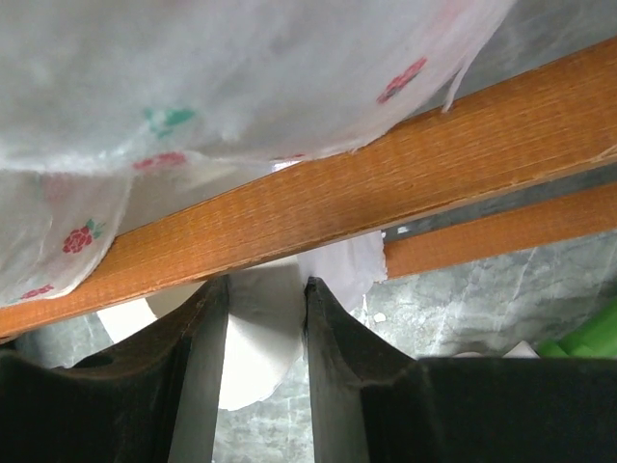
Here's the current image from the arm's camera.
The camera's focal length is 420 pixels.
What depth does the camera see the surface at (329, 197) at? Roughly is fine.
10 centimeters

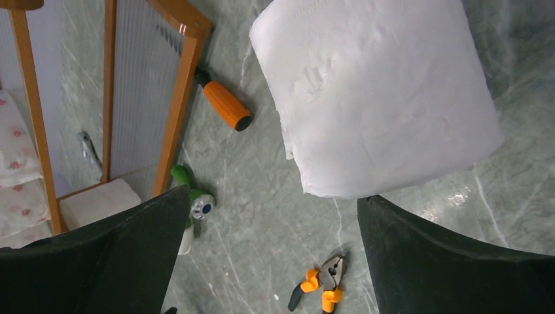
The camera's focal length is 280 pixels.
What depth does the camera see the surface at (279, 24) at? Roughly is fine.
12 centimeters

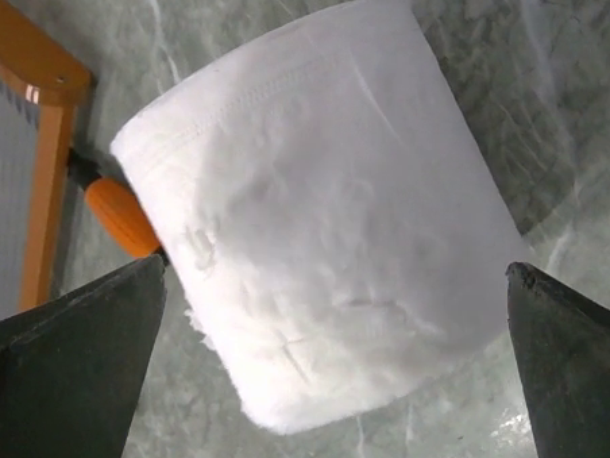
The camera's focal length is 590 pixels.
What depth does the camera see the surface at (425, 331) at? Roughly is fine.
15 centimeters

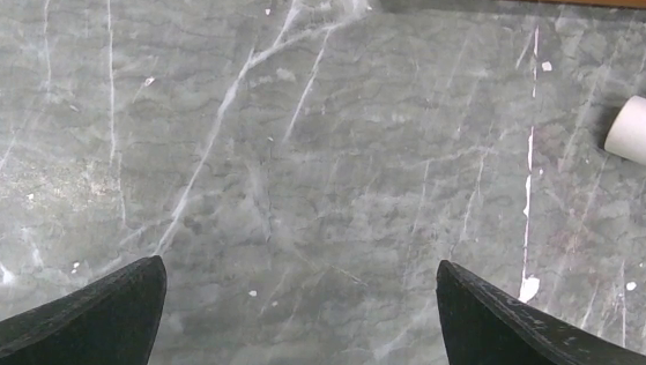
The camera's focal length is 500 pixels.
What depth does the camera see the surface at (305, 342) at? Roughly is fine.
22 centimeters

